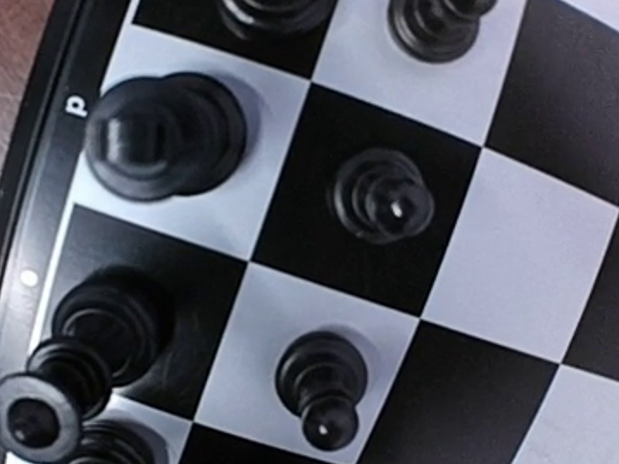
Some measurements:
When you look at this picture and think about how far things are from the camera, which would you say is nearer, the surface at x=326, y=444 or the surface at x=371, y=401?
[A] the surface at x=326, y=444 [B] the surface at x=371, y=401
A
what is distance between the surface at x=371, y=401 and the surface at x=214, y=314
[A] 6.7 cm [B] 0.8 cm [C] 3.2 cm [D] 1.6 cm
C
In this picture, how far from the camera is the surface at x=335, y=332?
[A] 27.8 cm [B] 16.7 cm [C] 10.0 cm
C
Camera-to-surface at x=583, y=195 range?
[A] 10.1 cm [B] 17.1 cm [C] 29.0 cm
A
What distance is there between the surface at x=335, y=332 and the surface at x=230, y=232?
[A] 4.2 cm [B] 2.5 cm
B
How far away does the surface at x=309, y=245 sit from the point where this was shot?
[A] 6.1 cm [B] 2.3 cm [C] 9.8 cm [D] 3.7 cm
C
